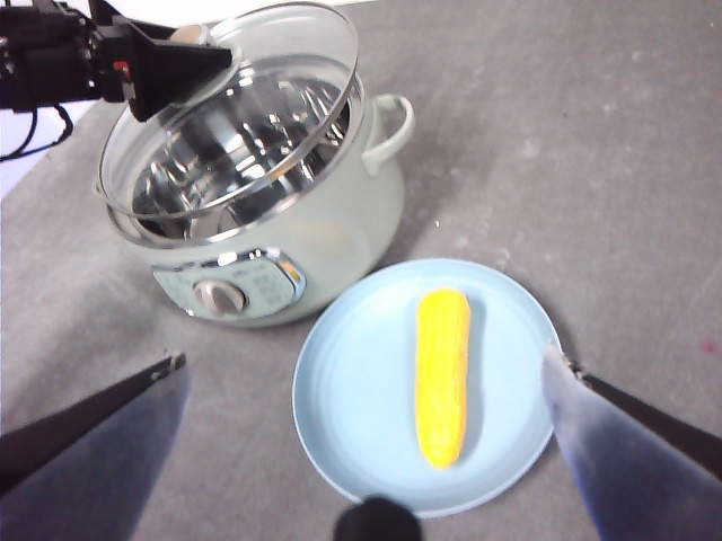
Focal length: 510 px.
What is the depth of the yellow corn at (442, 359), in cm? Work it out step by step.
Real size ~ 12.8 cm
Opposite edges: (439, 467), (444, 289)
Size in pixels = sqrt((444 - 439)**2 + (467 - 289)**2) = 178 px
Distance from the camera = focal length * real size / size in pixels = 510 * 12.8 / 178 = 36.7 cm
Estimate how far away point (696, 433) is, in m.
0.093
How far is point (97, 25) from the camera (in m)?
0.369
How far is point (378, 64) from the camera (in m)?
0.690
